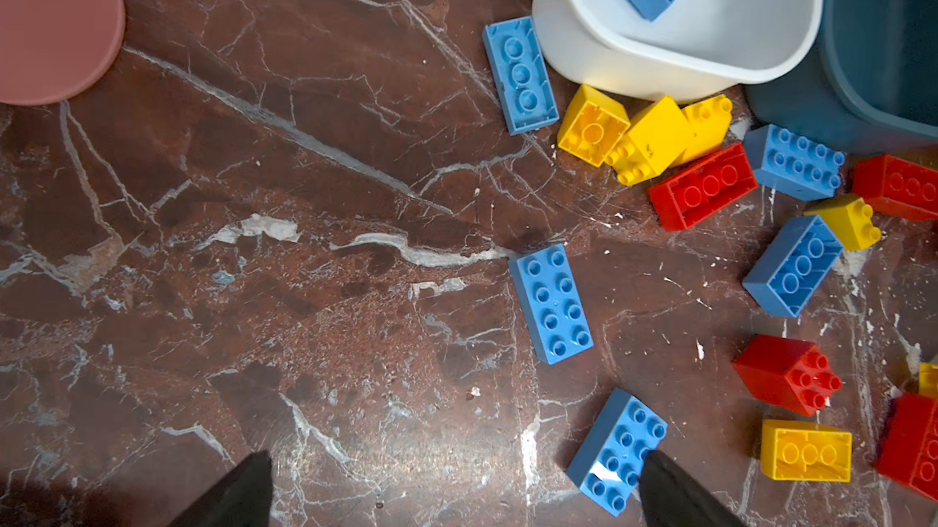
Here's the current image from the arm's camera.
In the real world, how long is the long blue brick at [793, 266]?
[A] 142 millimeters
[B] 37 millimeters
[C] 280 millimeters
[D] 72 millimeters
D
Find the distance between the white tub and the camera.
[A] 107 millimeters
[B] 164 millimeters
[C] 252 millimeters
C
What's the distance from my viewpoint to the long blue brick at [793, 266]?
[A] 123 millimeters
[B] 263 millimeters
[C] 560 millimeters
B
